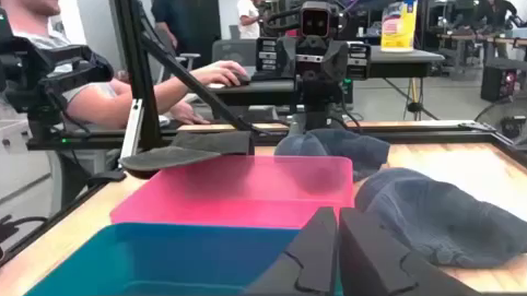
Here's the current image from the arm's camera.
> Must the end effector translate rightward to align with the blue bin located at (123, 269)? Write 1 for yes and 0 for no.
0
> Tell me whether the jaws would still fall short of the blue bin located at (123, 269) once pushed 50 centimeters along their axis. Write 1 for yes and 0 for no.
0
> In the wrist camera, up or down from the end effector centerline, how far is the blue bin located at (123, 269)? I need it in cm.
Down: 16.3 centimeters
